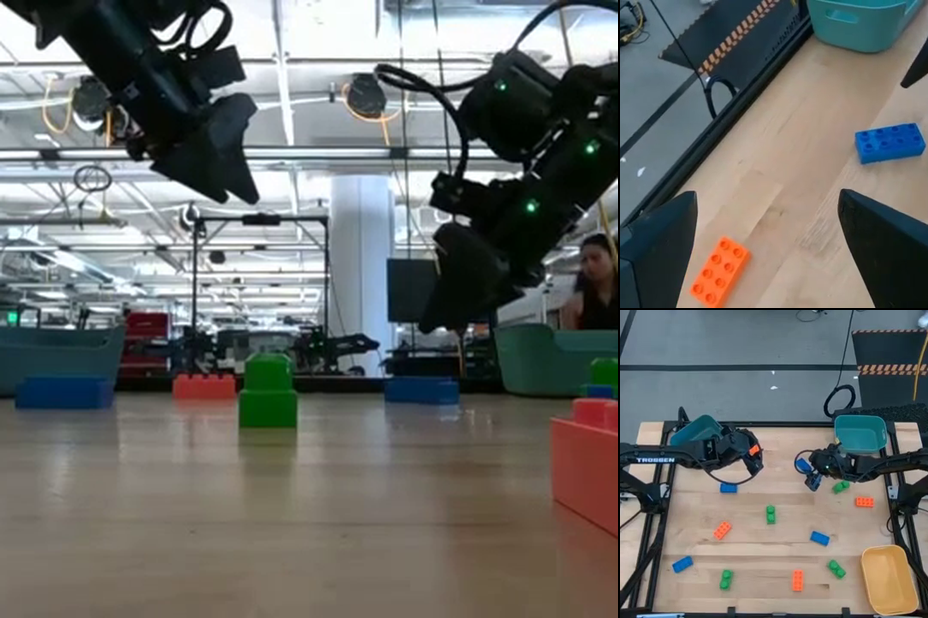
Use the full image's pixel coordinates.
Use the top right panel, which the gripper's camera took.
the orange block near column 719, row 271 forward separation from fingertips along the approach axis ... 118 mm
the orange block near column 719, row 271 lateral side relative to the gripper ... left
